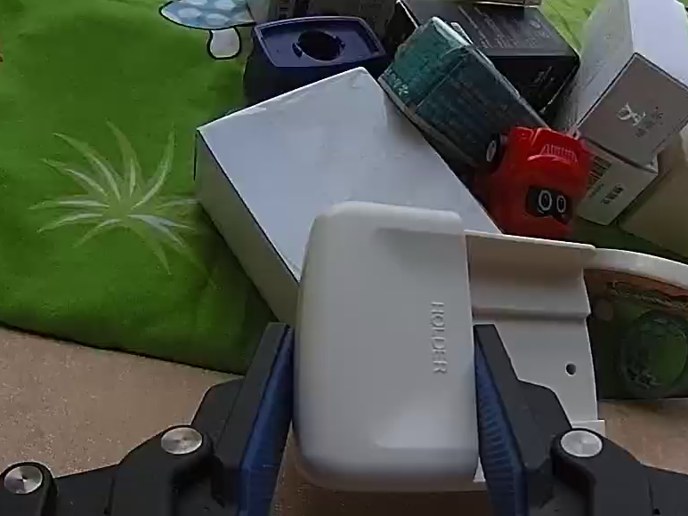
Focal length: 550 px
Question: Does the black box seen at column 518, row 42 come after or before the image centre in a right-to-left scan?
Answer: before

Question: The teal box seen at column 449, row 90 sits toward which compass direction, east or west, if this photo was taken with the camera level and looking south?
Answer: west

